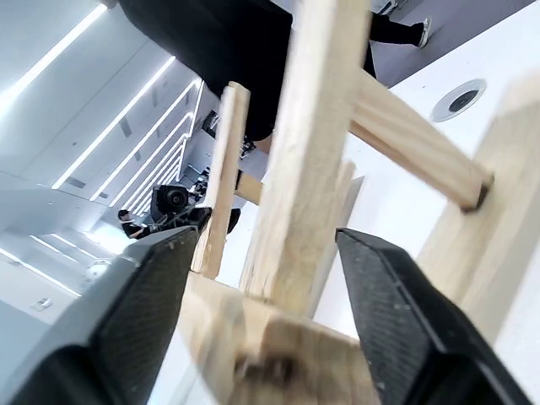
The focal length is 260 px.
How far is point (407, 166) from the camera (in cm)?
15.5
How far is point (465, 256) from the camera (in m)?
0.164
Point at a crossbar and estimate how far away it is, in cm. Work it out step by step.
Pixel: (413, 135)
Opposite edges: (401, 166), (431, 125)
Span in pixels = sqrt((431 - 401)^2 + (166 - 125)^2) = 51 px
Real span ≈ 3.1 cm
Depth = focal length * real span / span in pixels = 260 * 3.1 / 51 = 15.8 cm
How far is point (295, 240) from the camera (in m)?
0.095
